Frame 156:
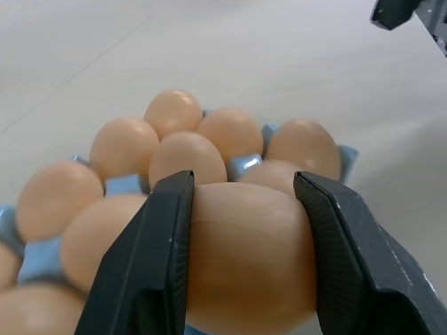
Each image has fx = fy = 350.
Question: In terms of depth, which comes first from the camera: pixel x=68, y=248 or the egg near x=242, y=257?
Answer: the egg near x=242, y=257

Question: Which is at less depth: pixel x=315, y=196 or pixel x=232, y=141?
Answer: pixel x=315, y=196

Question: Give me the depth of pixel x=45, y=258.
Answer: 0.144 m

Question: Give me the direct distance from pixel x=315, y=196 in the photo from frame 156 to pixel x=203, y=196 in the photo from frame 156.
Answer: 0.029 m

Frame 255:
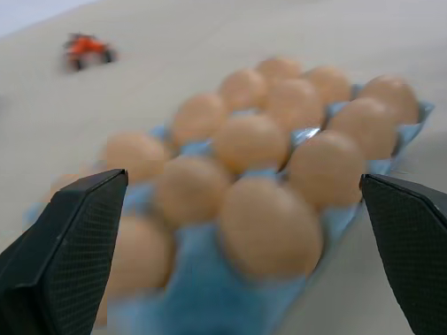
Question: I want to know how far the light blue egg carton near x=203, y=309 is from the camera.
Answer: 0.136 m

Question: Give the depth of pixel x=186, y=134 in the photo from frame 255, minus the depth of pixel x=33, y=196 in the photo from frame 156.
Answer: 0.052 m

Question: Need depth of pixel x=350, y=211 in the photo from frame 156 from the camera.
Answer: 0.072 m

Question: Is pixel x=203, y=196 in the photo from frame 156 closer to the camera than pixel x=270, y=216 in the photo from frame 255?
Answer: yes

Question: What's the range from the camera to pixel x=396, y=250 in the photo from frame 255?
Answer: 0.083 m

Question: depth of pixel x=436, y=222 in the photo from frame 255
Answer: 0.070 m

